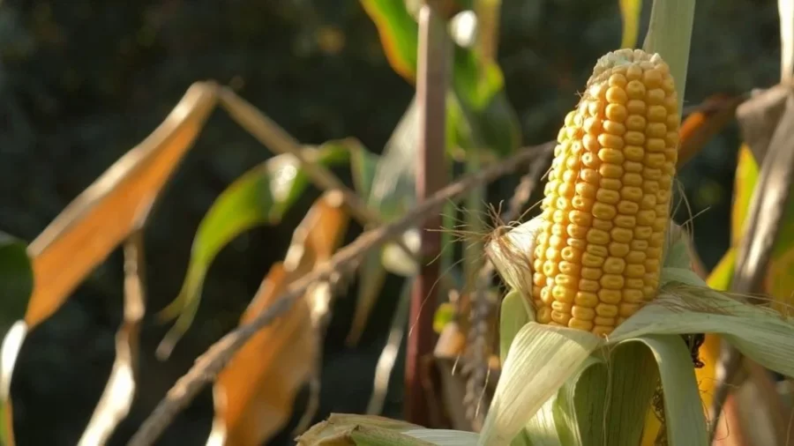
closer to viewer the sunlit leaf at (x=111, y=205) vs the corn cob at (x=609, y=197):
the corn cob
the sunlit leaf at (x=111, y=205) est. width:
0.048 meters
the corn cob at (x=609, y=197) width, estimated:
0.056 meters
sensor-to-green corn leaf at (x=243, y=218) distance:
1.052 meters
